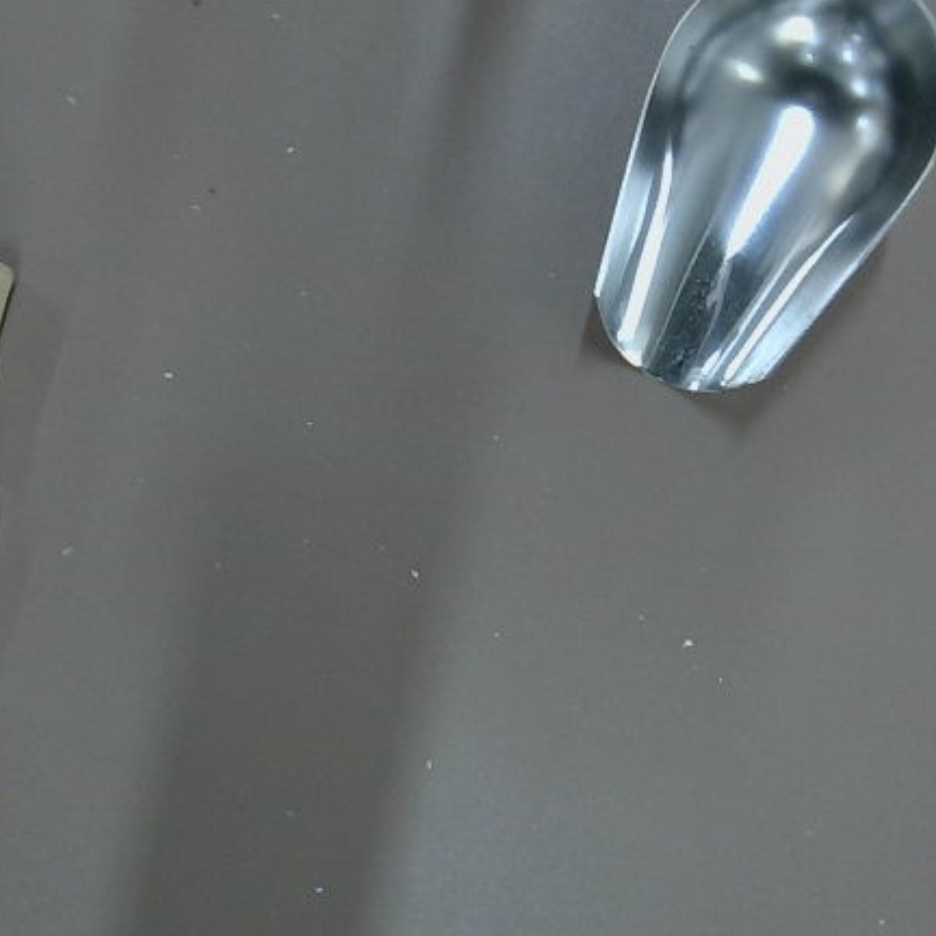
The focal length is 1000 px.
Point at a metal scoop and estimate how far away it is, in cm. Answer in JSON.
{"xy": [796, 109], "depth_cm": 34.7}
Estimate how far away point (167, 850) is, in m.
0.37
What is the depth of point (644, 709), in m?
0.37
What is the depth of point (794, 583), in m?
0.37
